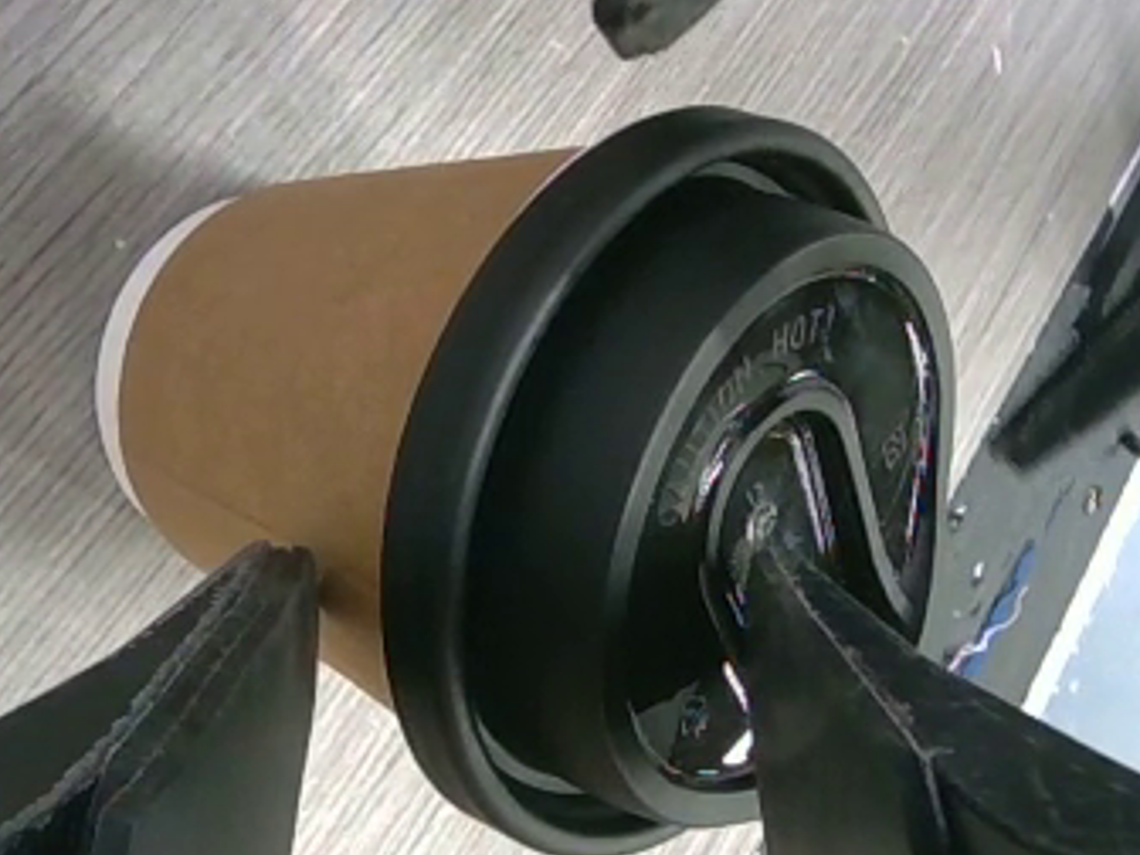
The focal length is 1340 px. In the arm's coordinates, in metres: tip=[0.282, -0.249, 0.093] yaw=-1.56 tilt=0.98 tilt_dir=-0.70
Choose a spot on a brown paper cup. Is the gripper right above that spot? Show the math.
Brown paper cup: pixel (269, 334)
Where the gripper would land: (519, 573)
Gap right in the picture ≈ -0.009 m
Gap up in the picture ≈ 0.024 m
Picture right, in the arm's axes = (cos(yaw), sin(yaw)) = (cos(-1.56), sin(-1.56)) = (0.011, -1.000)
Picture up, in the arm's axes = (-sin(yaw), cos(yaw)) = (1.000, 0.011)
Move = gap right × picture right + gap up × picture up = -0.009 × (0.011, -1.000) + 0.024 × (1.000, 0.011) = (0.024, 0.009) m
Target = tip + move = (0.282, -0.249) + (0.024, 0.009) = (0.306, -0.240) m
Distance to move = √(0.024² + 0.009²) = 0.026 m
Lined up (within 0.02 m)? 0.026 ≥ 0.02, so no
